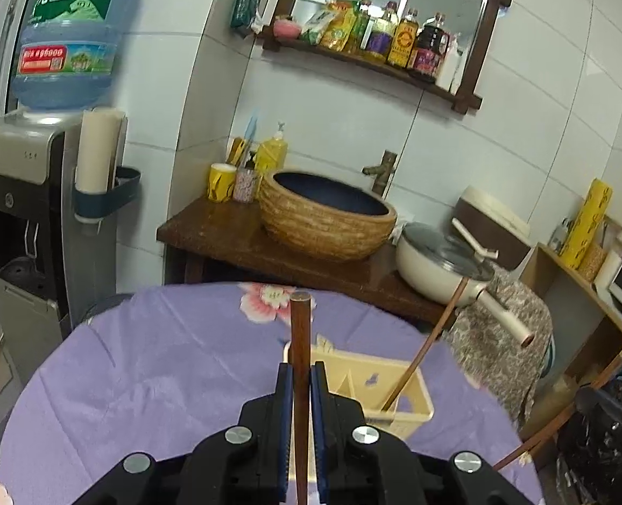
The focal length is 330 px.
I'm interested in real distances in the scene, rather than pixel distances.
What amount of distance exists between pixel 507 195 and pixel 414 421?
1.14 meters

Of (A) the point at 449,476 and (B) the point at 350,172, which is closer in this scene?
(A) the point at 449,476

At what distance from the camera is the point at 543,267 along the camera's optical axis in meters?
1.17

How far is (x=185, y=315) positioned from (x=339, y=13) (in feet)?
3.19

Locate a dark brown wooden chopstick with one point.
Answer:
(300,409)

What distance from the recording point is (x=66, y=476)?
21.2 cm

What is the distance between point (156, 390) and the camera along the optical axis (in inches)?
14.13

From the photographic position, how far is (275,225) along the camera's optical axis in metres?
0.82

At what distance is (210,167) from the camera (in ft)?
3.29

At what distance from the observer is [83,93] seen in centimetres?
55.1

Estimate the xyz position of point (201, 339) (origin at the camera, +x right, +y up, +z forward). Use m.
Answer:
(-0.166, -0.129, 0.466)

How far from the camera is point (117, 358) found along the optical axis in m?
0.38

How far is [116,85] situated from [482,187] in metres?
1.24

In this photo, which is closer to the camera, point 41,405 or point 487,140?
point 41,405

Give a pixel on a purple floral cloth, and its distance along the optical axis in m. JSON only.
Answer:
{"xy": [154, 382], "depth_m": 0.368}

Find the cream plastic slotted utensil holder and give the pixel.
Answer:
[404,400]

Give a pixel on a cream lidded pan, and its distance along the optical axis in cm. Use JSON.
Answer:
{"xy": [444, 269], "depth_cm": 74.1}

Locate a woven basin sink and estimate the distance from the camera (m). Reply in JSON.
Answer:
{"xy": [329, 215], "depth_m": 0.751}

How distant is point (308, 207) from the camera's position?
2.465ft

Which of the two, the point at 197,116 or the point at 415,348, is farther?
the point at 197,116

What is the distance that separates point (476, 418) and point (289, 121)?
102.6 centimetres

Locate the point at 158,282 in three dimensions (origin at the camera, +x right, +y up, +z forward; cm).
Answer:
(-45.4, -8.2, 90.6)
